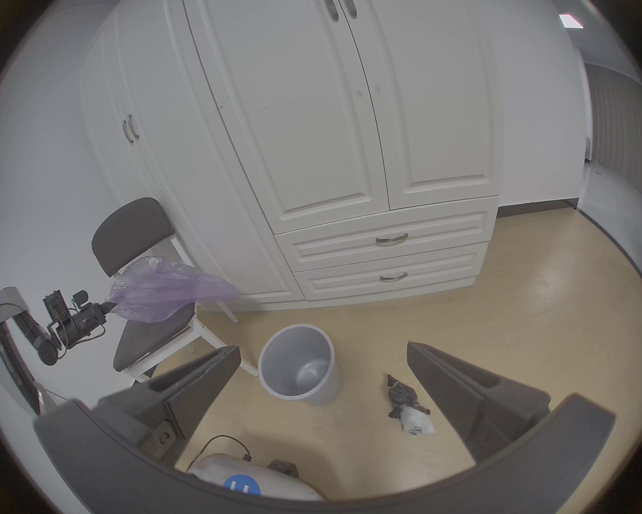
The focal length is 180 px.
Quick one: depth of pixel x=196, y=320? About 45.7cm
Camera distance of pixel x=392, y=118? About 37.5cm
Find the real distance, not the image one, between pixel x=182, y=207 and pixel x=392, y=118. About 76.9cm
